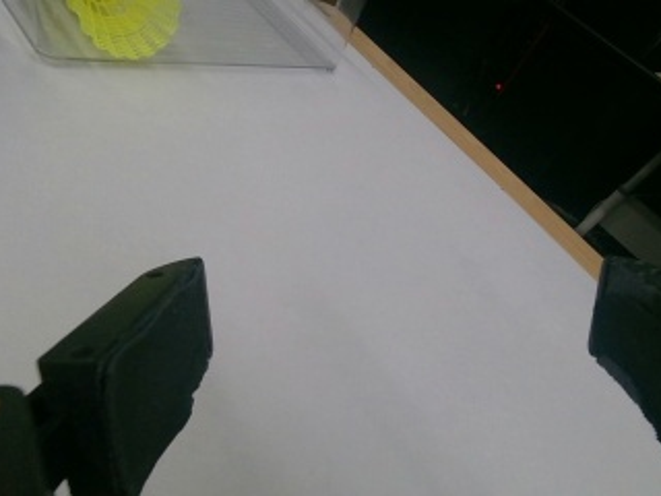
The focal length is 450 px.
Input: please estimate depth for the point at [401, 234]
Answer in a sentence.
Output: The depth is 309 millimetres.
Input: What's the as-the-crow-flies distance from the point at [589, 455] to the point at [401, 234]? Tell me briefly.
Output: 173 millimetres
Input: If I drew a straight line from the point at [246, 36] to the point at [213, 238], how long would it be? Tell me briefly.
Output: Around 191 millimetres, point to point.
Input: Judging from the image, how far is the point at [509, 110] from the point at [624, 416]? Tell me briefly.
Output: Around 1785 millimetres.
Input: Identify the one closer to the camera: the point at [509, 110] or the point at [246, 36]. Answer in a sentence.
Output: It looks like the point at [246, 36] is nearer.
